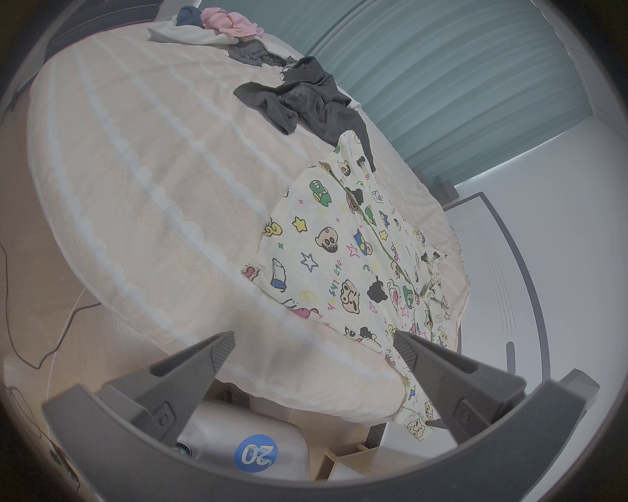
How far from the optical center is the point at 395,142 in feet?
4.171

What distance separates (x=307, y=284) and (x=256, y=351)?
9.1cm

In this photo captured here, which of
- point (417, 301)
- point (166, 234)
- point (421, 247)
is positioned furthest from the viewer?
point (421, 247)

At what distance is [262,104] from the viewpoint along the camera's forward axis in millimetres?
244

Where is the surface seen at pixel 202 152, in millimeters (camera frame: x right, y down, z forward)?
(-133, -119, 163)

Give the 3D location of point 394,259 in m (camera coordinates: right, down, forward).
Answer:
(0.184, 0.020, 0.361)

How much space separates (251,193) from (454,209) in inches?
63.47

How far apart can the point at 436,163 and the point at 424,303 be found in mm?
1595

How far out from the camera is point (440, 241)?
62.7 centimetres

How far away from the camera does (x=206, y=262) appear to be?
0.139m

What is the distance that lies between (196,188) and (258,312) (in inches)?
5.64

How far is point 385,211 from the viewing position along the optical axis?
0.416 m

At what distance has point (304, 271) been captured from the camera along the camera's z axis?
0.200m

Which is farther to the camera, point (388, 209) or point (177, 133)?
point (388, 209)

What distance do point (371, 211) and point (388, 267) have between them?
13.0 centimetres

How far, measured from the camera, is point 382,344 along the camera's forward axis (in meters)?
0.250

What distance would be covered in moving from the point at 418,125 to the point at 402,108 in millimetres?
193

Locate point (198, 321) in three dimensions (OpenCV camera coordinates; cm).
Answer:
(-9.9, 6.0, 12.2)

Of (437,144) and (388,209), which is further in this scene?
(437,144)

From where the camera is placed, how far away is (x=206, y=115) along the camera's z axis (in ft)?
0.588

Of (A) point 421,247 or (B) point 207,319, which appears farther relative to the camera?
(A) point 421,247

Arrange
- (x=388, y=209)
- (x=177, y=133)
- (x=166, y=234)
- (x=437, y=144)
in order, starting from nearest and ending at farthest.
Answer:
(x=166, y=234), (x=177, y=133), (x=388, y=209), (x=437, y=144)

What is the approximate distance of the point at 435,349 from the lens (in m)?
0.056
